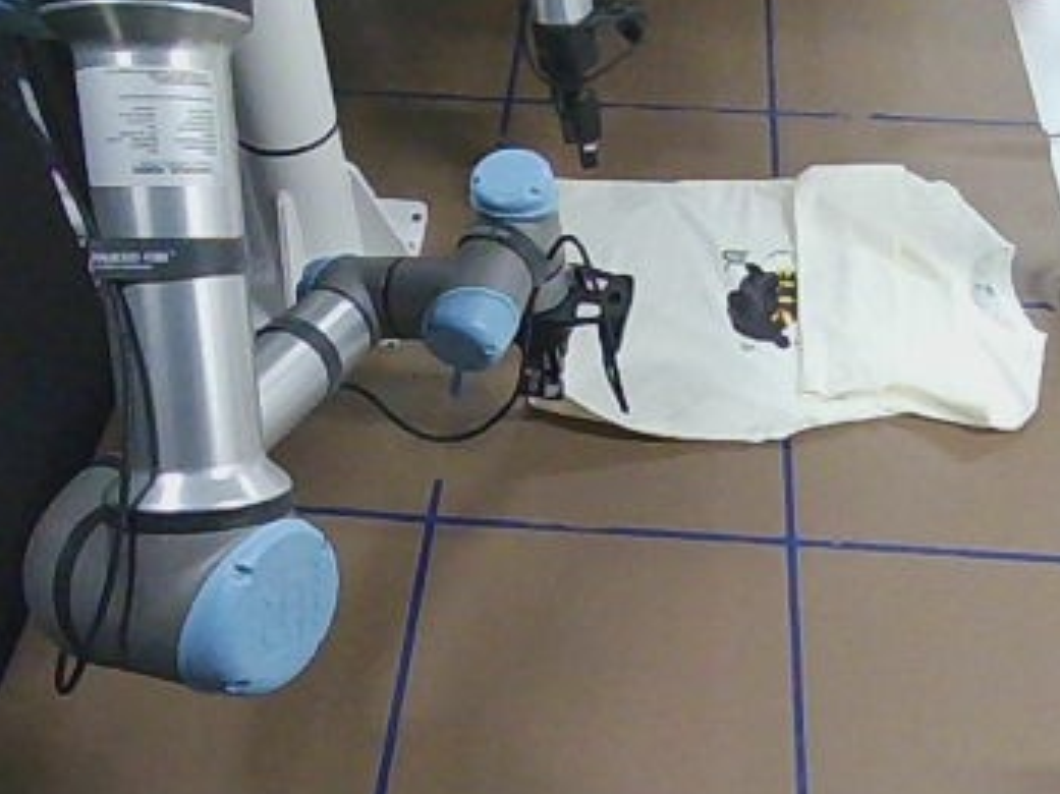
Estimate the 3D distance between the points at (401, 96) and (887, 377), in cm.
87.9
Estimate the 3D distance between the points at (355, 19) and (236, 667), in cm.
149.1
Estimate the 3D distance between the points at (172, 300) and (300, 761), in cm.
55.5
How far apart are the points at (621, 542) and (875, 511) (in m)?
0.289
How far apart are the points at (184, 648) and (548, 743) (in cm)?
47.7
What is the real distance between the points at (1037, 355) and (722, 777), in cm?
70.2
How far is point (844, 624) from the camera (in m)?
1.181
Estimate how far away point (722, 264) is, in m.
1.491
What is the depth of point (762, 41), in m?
1.803
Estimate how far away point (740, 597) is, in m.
1.196
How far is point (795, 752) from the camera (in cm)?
109.2
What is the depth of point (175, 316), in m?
0.654
